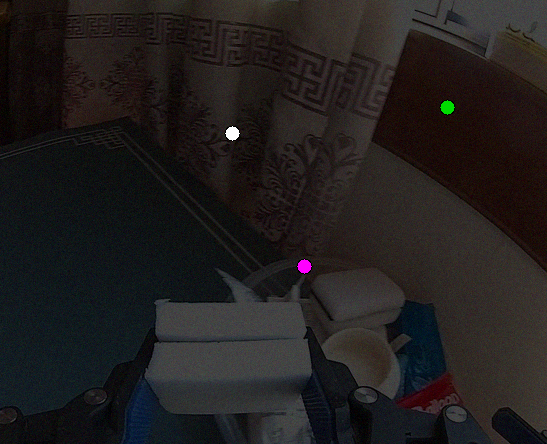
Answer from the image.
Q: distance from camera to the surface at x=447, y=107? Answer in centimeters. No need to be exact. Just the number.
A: 22
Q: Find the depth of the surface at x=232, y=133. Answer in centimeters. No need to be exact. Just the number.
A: 35
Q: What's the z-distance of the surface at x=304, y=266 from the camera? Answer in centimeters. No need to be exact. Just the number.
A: 29
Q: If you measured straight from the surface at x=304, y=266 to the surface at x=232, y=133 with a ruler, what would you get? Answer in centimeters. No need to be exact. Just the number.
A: 17
